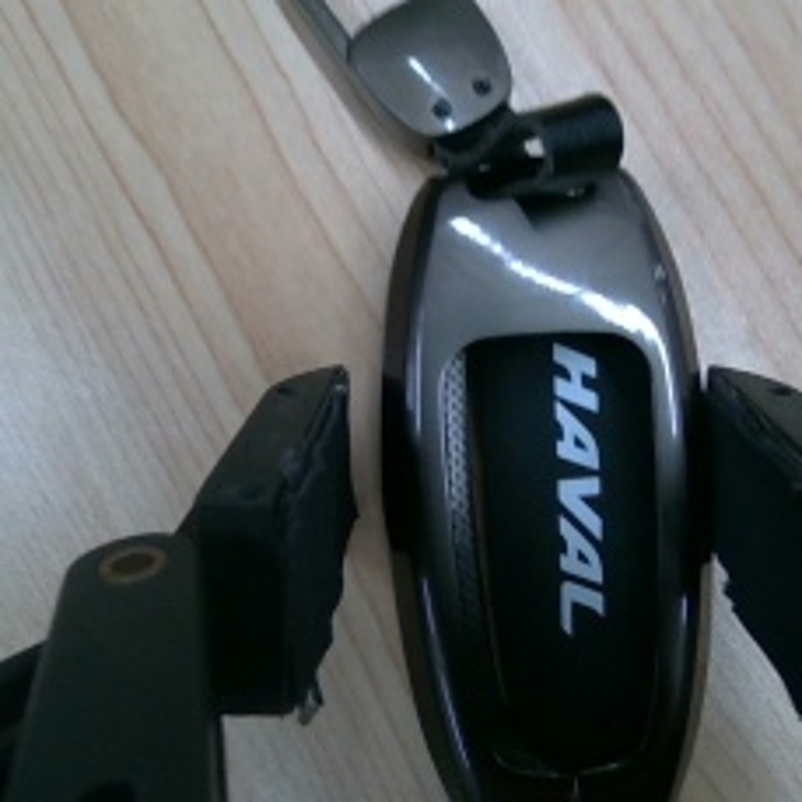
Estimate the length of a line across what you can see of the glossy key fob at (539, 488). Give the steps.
Real size ≈ 3.3 cm
Edges: (387, 495), (688, 482)
Size in pixels = √((688 − 387)² + (495 − 482)²) = 301 px
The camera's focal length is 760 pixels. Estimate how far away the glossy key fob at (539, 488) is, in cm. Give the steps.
Distance = focal length × real size ÷ size in pixels = 760 × 3.3 ÷ 301 = 8.3 cm
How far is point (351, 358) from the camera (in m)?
0.111
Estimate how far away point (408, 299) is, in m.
0.091
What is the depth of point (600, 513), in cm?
8.5
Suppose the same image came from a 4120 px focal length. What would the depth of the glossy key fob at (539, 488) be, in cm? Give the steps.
Distance = focal length × real size ÷ size in pixels = 4120 × 3.3 ÷ 301 = 45.2 cm
